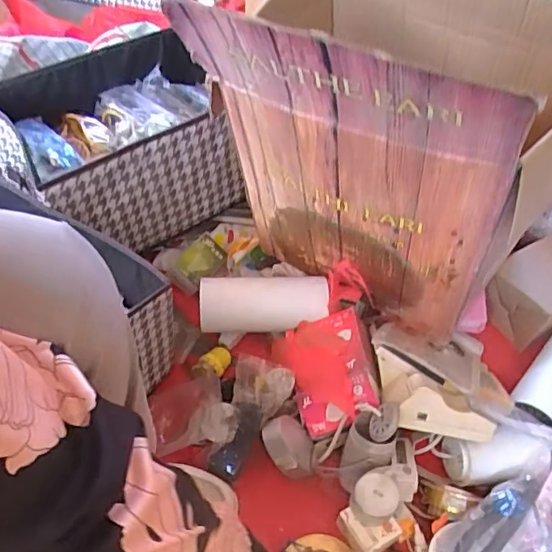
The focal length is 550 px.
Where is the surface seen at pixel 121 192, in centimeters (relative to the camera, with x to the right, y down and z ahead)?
(-21.1, -11.4, 75.7)

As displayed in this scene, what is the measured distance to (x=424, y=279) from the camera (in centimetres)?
64.9

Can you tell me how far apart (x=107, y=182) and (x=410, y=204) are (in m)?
0.404

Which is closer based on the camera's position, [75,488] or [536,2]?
[75,488]

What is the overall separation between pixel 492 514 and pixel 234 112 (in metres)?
0.514

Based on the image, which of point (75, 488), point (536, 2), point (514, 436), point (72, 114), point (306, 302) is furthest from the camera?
point (72, 114)

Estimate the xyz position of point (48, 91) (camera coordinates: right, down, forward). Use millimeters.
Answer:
(-372, -300, 915)

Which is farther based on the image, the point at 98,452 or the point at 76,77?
the point at 76,77

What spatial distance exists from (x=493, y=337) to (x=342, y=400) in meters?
0.294

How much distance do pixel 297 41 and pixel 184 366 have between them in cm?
49.8

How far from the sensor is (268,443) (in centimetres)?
67.1

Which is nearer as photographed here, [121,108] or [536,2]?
[536,2]

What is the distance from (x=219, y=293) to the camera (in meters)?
0.770

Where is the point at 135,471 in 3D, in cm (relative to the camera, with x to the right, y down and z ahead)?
(-8.0, 11.2, 30.9)

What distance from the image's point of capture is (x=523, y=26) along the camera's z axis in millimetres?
597

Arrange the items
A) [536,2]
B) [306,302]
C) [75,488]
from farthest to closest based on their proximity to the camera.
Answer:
1. [306,302]
2. [536,2]
3. [75,488]

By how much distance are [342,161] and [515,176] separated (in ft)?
0.499

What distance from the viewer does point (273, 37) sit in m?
0.424

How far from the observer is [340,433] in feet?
2.254

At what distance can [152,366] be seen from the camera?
72.5 centimetres

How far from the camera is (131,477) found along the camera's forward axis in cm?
30.7

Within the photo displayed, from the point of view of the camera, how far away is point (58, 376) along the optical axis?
0.959ft

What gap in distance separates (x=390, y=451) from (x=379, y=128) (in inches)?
14.05
